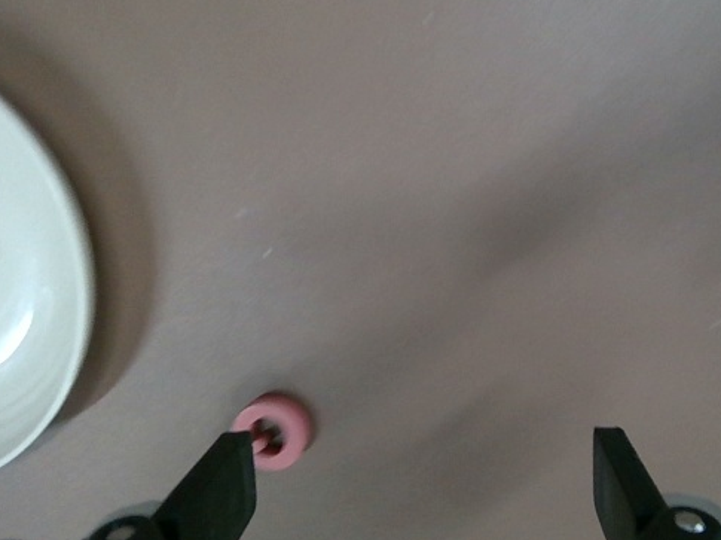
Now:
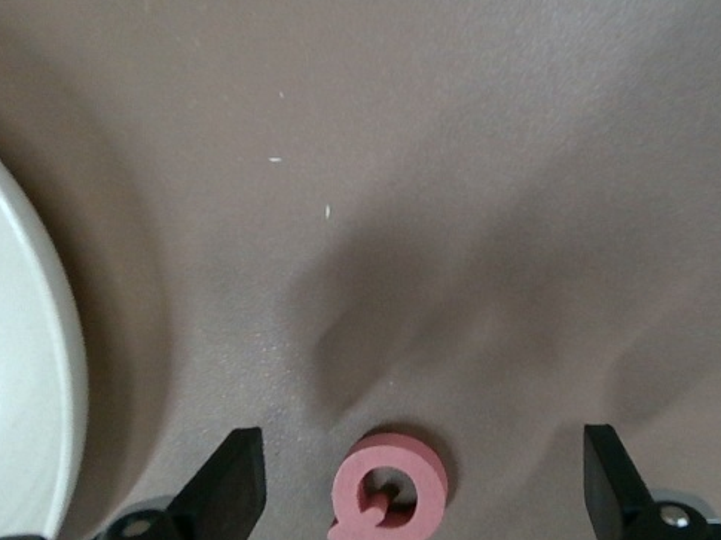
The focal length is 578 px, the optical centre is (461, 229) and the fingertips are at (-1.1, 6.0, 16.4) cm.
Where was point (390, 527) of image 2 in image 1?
[266, 455]
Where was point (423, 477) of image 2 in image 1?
[294, 428]
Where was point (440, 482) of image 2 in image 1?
[304, 433]
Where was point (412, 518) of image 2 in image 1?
[282, 451]
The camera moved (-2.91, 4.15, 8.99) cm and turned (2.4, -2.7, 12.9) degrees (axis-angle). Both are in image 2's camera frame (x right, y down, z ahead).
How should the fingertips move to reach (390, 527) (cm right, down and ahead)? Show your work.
In image 1: (266, 455)
Lens distortion: small
Corrected for the turn = (266, 455) rotated by (-2.4, 2.7, -12.9) degrees = (350, 515)
Shift in x = 350 - 390 = -40 px
Pixels from centre = 350 - 461 = -111 px
Depth = (focal length * move right - pixels from centre * move ahead) / shift = (578 * (-2.91) - (-111) * 8.99) / (-40) = (-1681.98 - (-997.89)) / (-40) = -684.09 / (-40) = 17.1 cm
Right of the camera = (x - centre x) * depth / focal length = (390 - 461) * 17.1 / 578 = -2.1 cm
Down from the camera = (y - centre y) * depth / focal length = (527 - 229) * 17.1 / 578 = 8.8 cm
From the fingertips = (right, down, depth) - fingertips = (-2.1, 8.8, 17.1) - (-1.1, 6.0, 16.4) = (-1.0, 2.8, 0.7) cm
Would closing now pinch that exact spot? no
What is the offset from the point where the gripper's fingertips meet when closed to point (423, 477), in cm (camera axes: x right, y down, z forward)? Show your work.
In image 1: (294, 428)
Lens distortion: small
Corrected for the turn = (294, 428) rotated by (-2.4, 2.7, -12.9) degrees = (372, 483)
Shift in x = 372 - 423 = -51 px
Pixels from centre = 372 - 461 = -89 px
Depth = (focal length * move right - pixels from centre * move ahead) / shift = (578 * (-2.91) - (-89) * 8.99) / (-51) = (-1681.98 - (-800.11)) / (-51) = -881.87 / (-51) = 17.3 cm
Right of the camera = (x - centre x) * depth / focal length = (423 - 461) * 17.3 / 578 = -1.1 cm
Down from the camera = (y - centre y) * depth / focal length = (477 - 229) * 17.3 / 578 = 7.4 cm
From the fingertips = (right, down, depth) - fingertips = (-1.1, 7.4, 17.3) - (-1.1, 6.0, 16.4) = (0.0, 1.4, 0.9) cm
Would closing now pinch that exact spot? maybe
